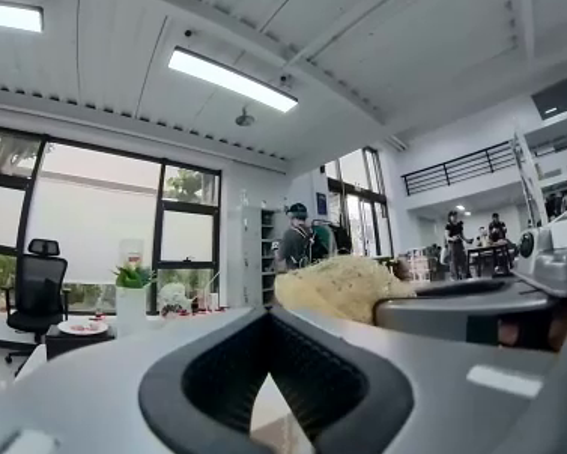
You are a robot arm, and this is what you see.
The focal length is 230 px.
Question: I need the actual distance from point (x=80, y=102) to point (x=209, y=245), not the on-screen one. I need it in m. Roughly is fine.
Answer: approx. 2.7 m

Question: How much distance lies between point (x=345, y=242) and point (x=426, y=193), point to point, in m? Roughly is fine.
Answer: approx. 3.1 m

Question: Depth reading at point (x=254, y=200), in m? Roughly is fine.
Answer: approx. 3.6 m

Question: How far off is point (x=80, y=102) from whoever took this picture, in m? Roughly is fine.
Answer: approx. 1.9 m

